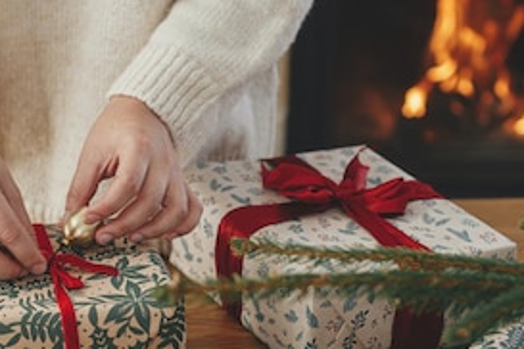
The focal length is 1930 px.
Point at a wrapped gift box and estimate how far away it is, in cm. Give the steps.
Location: (311, 223)
Edge pixels: (181, 238), (515, 257)
Apparent size = √((515 - 181)² + (257 - 238)²) = 335 px
Actual size ≈ 26.2 cm
Distance from the camera = focal length × actual size / apparent size = 1930 × 26.2 / 335 = 150.9 cm
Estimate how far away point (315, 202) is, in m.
1.54
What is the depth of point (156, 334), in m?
1.35
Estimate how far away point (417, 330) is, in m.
1.48
